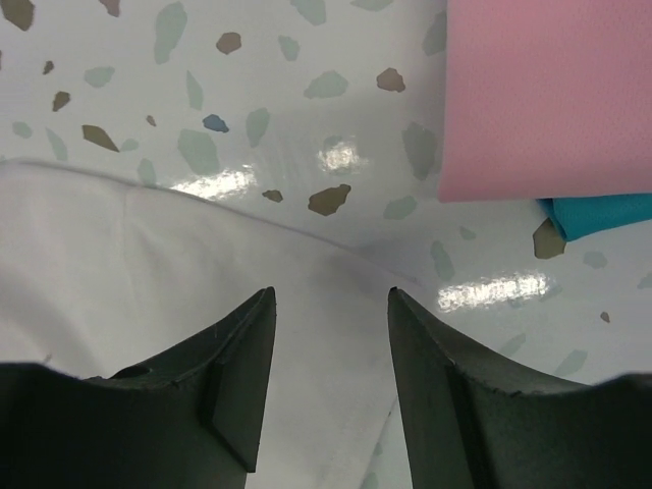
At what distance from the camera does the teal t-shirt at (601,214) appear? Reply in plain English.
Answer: The distance between the camera and the teal t-shirt at (601,214) comes out to 5.6 inches.
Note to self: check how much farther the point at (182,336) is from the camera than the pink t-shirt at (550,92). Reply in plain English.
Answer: The point at (182,336) is farther from the camera than the pink t-shirt at (550,92) by 3.1 inches.
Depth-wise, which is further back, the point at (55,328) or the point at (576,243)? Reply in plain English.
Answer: For the point at (55,328) versus the point at (576,243), the deeper object is the point at (55,328).
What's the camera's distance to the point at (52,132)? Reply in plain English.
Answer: The point at (52,132) appears at a camera distance of 6.9 inches.
